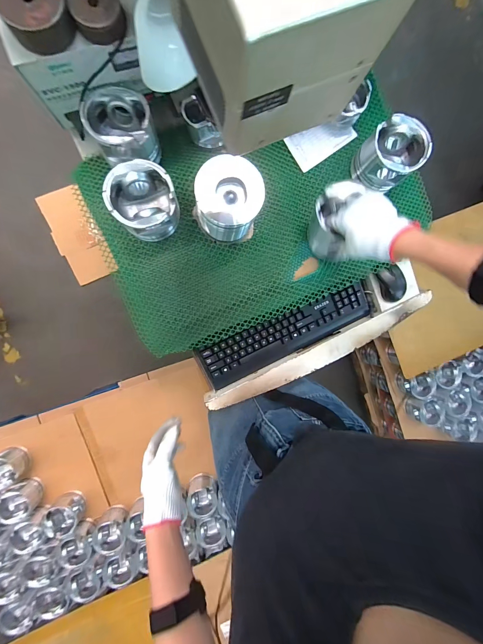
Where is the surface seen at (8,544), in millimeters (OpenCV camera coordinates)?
(-800, 763, 939)

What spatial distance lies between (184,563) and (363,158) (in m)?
0.76

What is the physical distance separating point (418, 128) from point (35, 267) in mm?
1521

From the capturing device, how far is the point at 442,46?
1.54m

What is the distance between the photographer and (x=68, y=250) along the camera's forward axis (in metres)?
1.25

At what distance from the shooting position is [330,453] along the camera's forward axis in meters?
0.27

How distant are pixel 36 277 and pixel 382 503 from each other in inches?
61.66

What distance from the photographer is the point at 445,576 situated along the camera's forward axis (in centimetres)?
16.3

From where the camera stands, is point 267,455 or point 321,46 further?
point 267,455

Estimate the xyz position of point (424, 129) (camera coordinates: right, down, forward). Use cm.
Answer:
(34.2, -36.0, 51.4)

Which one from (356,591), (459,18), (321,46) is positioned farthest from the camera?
(459,18)

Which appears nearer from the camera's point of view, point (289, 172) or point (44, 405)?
point (289, 172)

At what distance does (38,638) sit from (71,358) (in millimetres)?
1081

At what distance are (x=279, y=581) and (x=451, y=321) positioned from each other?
115.7 centimetres

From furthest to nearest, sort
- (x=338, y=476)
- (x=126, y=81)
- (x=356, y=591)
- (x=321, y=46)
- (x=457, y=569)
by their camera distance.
(x=126, y=81), (x=338, y=476), (x=356, y=591), (x=457, y=569), (x=321, y=46)

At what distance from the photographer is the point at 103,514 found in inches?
40.40

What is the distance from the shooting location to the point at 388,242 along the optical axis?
1.305ft

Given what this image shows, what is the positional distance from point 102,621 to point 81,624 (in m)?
0.07

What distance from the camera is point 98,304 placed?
4.997 feet

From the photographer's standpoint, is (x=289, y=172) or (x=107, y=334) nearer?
(x=289, y=172)

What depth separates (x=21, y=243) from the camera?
4.164 ft

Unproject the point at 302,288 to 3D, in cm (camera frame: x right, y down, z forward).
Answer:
(13.3, -7.2, 59.1)

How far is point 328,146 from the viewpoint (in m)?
0.59
